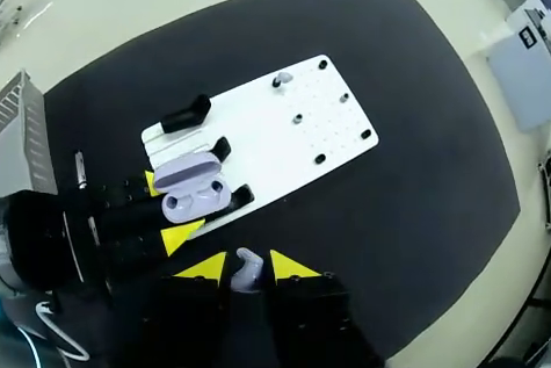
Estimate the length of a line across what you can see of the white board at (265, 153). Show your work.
Actual size ~ 16.0 cm
Edge pixels: (234, 88), (286, 196)
Size in the image = sqrt((286 - 234)**2 + (196 - 88)**2) = 120 px
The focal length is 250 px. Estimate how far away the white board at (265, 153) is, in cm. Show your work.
Distance = focal length * actual size / size in the image = 250 * 16.0 / 120 = 33.3 cm
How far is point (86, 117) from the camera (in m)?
0.32
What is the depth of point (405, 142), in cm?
33.1
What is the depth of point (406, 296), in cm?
28.6
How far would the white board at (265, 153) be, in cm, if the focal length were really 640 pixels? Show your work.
Distance = focal length * actual size / size in the image = 640 * 16.0 / 120 = 85.3 cm
